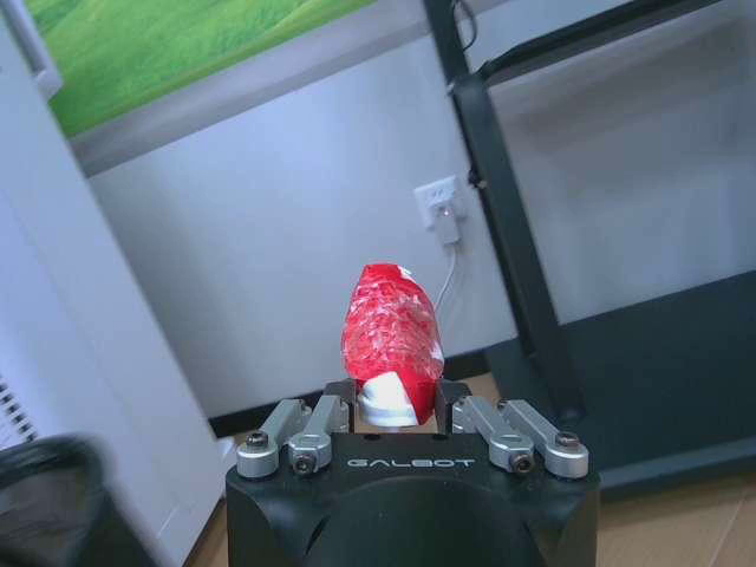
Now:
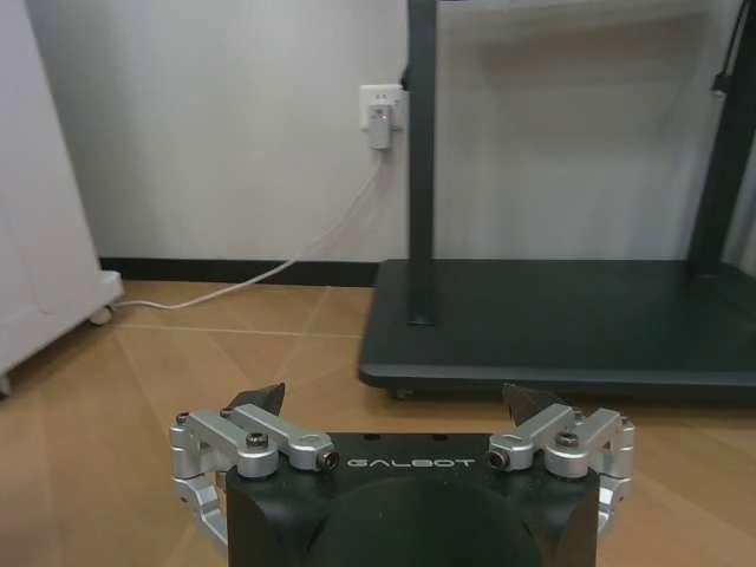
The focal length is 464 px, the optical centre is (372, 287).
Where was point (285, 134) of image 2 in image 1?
[352, 254]
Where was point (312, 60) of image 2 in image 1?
[362, 181]
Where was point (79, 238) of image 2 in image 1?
[194, 419]
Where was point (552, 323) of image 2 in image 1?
[715, 376]
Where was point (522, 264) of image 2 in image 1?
[635, 311]
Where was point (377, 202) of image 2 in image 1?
[461, 292]
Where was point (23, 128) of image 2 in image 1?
[128, 335]
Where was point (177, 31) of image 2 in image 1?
[230, 194]
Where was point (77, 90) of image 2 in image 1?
[150, 273]
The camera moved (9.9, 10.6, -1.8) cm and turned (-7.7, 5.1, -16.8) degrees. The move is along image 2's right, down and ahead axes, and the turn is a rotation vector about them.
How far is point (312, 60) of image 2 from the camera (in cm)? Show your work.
In image 1: (362, 181)
Lens distortion: small
Without the rotation = (362, 181) rotated by (7.7, -5.1, 16.8) degrees = (362, 109)
Disparity in x = 362 - 312 = 50 px
Pixels from centre = 362 - 372 = -10 px
Depth = (focal length · move right - pixels from centre · move ahead) / disparity = (464 · 9.9 - (-10) · (-1.8)) / 50 = (4593.6 - 18) / 50 = 4575.6 / 50 = 91.5 cm
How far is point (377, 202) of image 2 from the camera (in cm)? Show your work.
In image 1: (461, 292)
Lens distortion: small
Without the rotation = (461, 292) rotated by (7.7, -5.1, 16.8) degrees = (423, 250)
Disparity in y = 250 - 202 = 48 px
Pixels from centre = 250 - 287 = -37 px
Depth = (focal length · move down - pixels from centre · move ahead) / disparity = (464 · 10.6 - (-37) · (-1.8)) / 48 = (4918.4 - 66.6) / 48 = 4851.8 / 48 = 101.1 cm
